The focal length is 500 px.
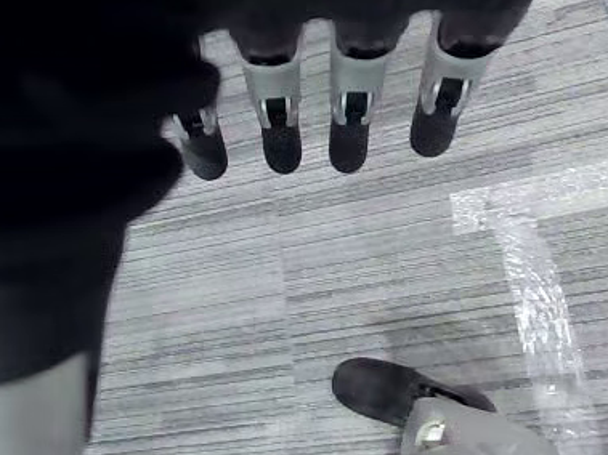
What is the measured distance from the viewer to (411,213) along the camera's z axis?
64.4cm

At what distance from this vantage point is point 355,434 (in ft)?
1.995

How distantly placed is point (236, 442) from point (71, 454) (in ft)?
2.015

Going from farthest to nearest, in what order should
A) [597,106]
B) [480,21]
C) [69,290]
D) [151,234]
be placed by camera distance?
[151,234] → [597,106] → [480,21] → [69,290]

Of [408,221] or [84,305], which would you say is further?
[408,221]

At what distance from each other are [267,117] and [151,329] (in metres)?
0.584

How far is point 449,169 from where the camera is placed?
64.5cm

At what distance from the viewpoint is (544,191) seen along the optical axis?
0.612 metres

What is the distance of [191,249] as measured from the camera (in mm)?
705

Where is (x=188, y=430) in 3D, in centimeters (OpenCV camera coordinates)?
(-15.1, 26.5, 65.3)

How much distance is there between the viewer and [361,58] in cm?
14.7

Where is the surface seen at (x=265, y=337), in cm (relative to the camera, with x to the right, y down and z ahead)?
(-5.1, 14.3, 65.6)

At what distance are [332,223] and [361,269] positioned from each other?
0.072 meters

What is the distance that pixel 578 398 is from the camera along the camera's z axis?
56.1 cm

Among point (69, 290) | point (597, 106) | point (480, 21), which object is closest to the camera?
point (69, 290)

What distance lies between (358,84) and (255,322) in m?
0.534

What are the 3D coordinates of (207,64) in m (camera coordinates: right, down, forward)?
(-0.013, -0.023, 0.071)

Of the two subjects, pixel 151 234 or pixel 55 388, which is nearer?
pixel 55 388

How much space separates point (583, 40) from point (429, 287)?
351 mm

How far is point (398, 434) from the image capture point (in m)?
0.597

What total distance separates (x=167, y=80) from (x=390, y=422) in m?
0.560

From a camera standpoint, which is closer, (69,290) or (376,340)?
(69,290)

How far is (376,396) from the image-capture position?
1.838ft
